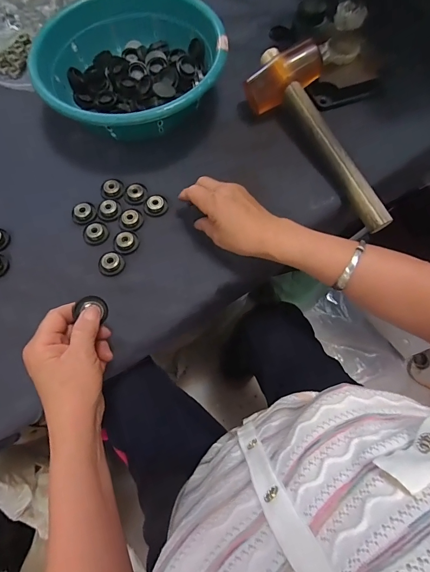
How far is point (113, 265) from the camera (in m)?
0.425
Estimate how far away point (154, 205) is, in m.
0.455
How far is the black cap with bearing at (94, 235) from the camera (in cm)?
44.8
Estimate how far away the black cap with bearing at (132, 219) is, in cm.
45.3
